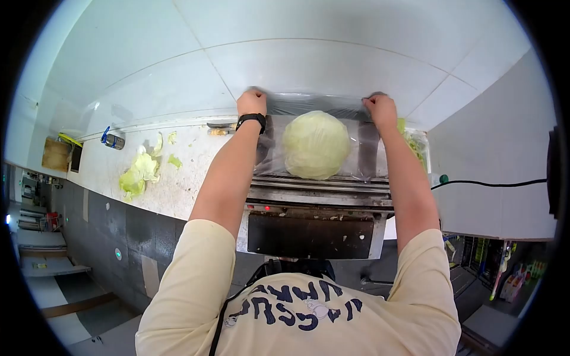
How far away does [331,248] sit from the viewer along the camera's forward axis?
51.1cm

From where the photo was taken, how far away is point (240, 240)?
1.823 ft

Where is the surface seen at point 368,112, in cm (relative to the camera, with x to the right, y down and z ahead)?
(24.1, -17.2, 45.8)

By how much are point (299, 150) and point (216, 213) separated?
235mm

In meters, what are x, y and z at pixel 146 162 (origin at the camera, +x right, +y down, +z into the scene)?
(-0.703, -0.055, 0.746)

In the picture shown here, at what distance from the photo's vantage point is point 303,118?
1.360ft

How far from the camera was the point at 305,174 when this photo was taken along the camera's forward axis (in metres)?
0.437

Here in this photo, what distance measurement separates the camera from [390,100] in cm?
39.8

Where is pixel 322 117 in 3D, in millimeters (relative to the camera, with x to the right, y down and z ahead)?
(89, -131, 407)

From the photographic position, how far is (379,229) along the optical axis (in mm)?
515

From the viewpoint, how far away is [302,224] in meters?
0.527

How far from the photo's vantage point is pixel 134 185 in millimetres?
741

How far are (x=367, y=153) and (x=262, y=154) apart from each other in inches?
11.94

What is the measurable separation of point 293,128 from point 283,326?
1.304ft

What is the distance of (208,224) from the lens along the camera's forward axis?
0.772ft

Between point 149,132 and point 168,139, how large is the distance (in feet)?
0.619

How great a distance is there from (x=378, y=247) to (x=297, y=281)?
1.090 ft

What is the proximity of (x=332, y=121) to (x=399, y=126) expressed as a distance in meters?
0.335
